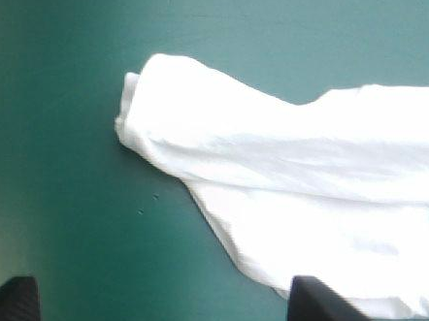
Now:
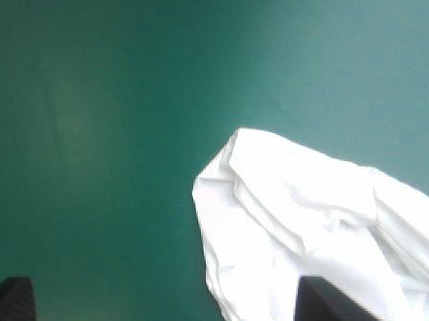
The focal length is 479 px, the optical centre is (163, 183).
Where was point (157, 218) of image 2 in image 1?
[15, 91]
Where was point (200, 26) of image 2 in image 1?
out of view
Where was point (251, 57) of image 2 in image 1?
out of view
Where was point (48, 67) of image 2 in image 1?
out of view
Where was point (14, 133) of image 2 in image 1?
out of view
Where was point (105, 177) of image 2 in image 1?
out of view
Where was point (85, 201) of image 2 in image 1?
out of view
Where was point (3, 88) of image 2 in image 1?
out of view
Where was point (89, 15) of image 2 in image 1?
out of view
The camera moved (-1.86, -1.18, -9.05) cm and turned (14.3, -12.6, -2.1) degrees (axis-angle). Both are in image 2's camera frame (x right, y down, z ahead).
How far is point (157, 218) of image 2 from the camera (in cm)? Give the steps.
Same point in image 1: (15, 91)
Lens distortion: small
Without the rotation = (15, 91) rotated by (-14.3, 12.6, 2.1) degrees = (128, 210)
Parallax in x = 128 - 157 = -29 px
Pixels from centre = 128 - 163 = -35 px
Depth = (focal length * move right - pixels from centre * move ahead) / parallax = (479 * (-1.86) - (-35) * (-9.05)) / (-29) = (-890.94 - 316.75) / (-29) = -1207.69 / (-29) = 41.6 cm
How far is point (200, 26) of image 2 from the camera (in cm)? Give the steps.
Same point in image 1: out of view, so can't triangulate
Depth by eye ≈ 46.2 cm
